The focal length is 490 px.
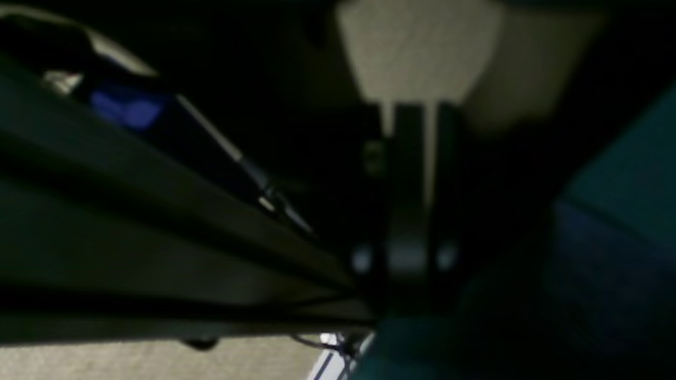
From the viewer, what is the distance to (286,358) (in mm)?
887

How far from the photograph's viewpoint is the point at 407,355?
118mm

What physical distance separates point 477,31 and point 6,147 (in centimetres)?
97.2

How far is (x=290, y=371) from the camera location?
0.880 m

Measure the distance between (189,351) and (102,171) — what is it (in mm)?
854

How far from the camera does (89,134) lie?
0.419 feet

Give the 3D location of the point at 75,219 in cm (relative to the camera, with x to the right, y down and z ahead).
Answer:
(-6.2, 0.8, 13.4)

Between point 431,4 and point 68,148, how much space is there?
978 millimetres

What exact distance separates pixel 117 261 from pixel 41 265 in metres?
0.020

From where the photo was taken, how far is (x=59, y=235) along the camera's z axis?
13.3 cm

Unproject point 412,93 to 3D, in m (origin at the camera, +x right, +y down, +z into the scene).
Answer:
(0.137, -0.189, 0.964)

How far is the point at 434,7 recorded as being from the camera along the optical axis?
100.1cm

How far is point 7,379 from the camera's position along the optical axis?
0.944 meters

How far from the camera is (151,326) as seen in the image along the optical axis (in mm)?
177

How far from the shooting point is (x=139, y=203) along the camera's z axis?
0.485ft

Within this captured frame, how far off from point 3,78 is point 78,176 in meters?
0.029

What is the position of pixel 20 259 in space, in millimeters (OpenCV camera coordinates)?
(-71, 17, 129)
